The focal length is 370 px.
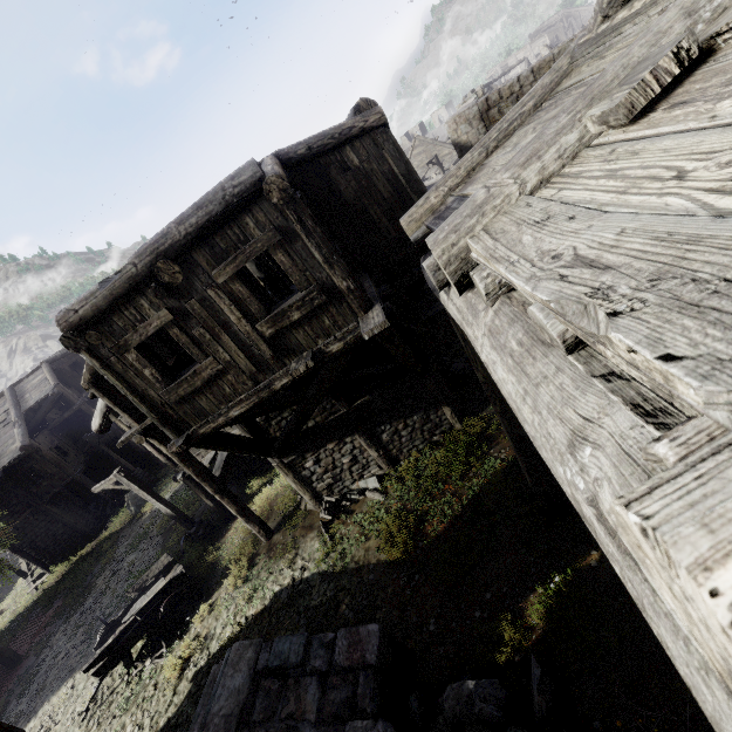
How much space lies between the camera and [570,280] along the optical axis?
1.21 metres

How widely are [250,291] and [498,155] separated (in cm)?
444

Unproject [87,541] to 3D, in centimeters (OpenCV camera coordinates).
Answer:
(-1724, 1087, 2334)

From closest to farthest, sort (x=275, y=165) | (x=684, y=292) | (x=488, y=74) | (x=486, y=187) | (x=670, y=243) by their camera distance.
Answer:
(x=684, y=292) < (x=670, y=243) < (x=486, y=187) < (x=275, y=165) < (x=488, y=74)

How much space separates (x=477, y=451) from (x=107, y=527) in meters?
24.5

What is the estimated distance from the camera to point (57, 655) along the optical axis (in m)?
15.0

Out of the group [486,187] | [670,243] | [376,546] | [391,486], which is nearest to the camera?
[670,243]

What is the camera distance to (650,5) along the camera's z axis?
266cm

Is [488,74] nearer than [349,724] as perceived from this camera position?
No

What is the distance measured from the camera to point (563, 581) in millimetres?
5717

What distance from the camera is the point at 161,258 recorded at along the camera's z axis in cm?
613

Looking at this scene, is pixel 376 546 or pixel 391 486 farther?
pixel 391 486

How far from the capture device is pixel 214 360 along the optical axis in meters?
6.96

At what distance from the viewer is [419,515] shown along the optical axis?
350 inches

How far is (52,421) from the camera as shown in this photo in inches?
932

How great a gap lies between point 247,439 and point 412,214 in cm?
709

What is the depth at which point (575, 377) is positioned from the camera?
1.26 metres

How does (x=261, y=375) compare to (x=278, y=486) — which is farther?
(x=278, y=486)

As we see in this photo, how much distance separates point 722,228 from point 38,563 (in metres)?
31.8

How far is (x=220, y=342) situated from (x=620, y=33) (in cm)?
649

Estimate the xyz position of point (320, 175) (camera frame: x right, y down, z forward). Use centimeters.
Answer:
(-96, -405, 797)

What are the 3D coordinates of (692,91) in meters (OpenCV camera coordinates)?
(1.41, -1.18, 1.61)

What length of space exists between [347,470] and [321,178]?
7755mm
